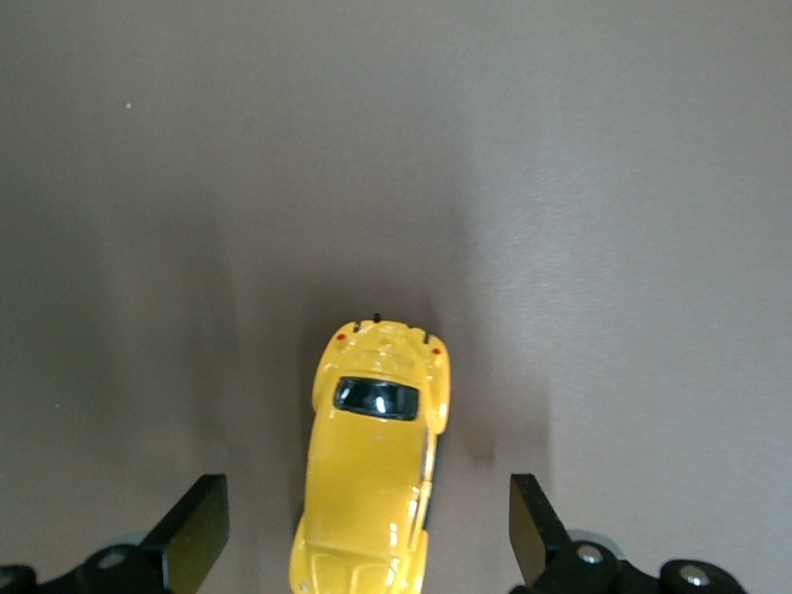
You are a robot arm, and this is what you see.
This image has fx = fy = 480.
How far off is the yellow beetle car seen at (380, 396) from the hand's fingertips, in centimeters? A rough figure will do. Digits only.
4

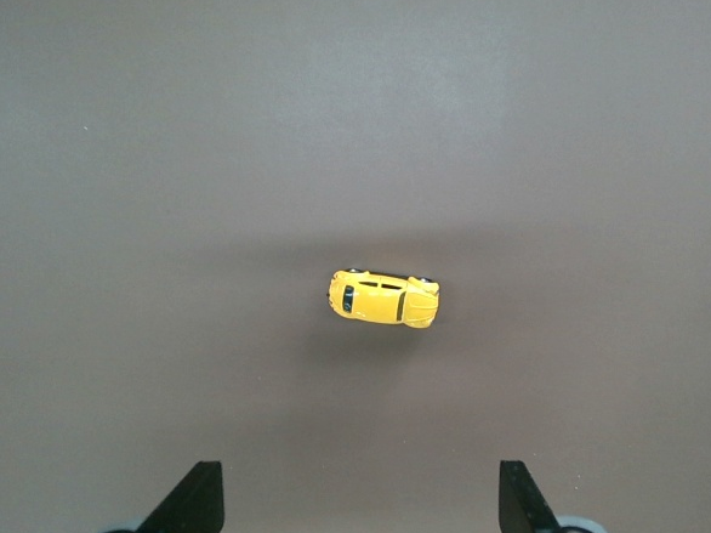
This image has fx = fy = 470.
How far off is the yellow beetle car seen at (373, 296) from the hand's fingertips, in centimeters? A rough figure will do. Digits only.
27

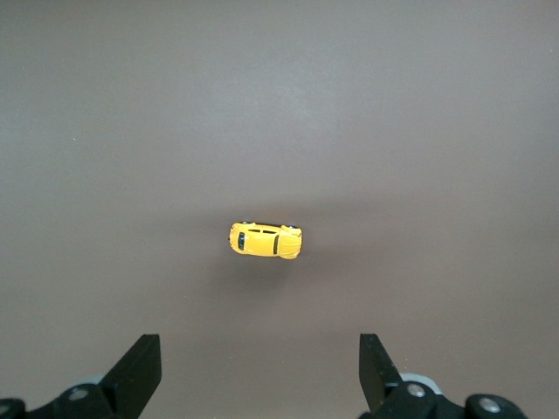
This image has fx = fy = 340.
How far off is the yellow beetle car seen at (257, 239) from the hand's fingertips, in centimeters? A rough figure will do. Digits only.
32

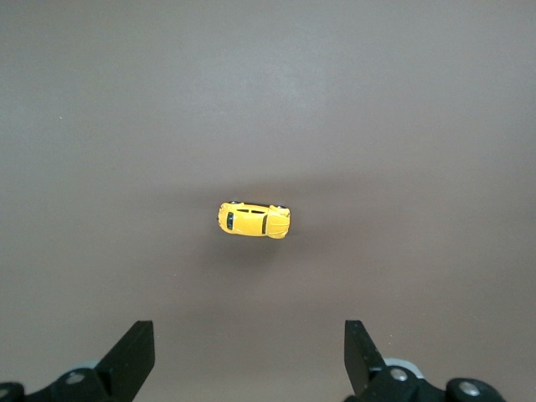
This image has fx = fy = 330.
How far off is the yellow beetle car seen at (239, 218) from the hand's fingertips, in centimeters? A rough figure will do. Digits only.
30

